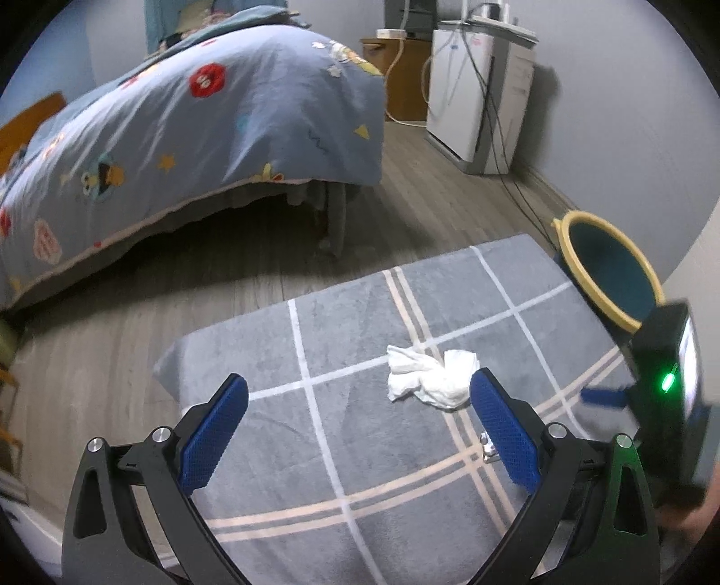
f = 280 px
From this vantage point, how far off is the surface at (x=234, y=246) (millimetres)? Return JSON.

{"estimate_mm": 696}

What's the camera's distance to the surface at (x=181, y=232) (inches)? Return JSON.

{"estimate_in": 29.4}

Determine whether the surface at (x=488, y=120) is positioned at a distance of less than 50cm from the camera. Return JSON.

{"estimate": false}

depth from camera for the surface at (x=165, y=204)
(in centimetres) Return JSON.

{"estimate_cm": 47.0}

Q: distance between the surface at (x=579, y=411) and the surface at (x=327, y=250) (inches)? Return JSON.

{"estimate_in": 23.8}

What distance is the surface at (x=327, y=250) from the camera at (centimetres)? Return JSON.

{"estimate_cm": 66.6}

